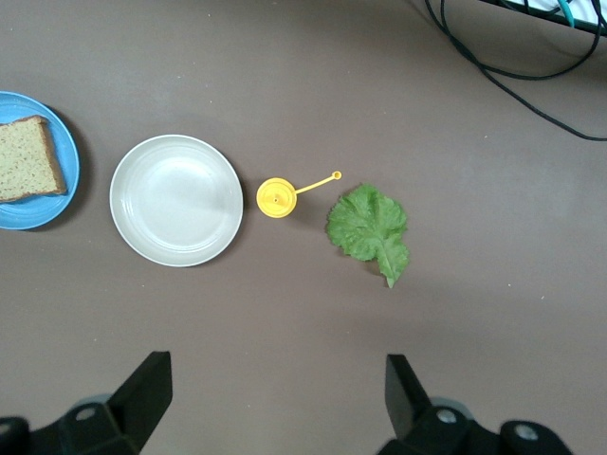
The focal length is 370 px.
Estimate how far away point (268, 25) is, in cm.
54.2
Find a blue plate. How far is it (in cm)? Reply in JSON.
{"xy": [30, 212], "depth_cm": 55.8}
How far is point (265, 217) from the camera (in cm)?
58.4
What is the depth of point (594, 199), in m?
0.600
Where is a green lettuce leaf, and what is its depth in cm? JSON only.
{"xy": [367, 222], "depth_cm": 57.8}
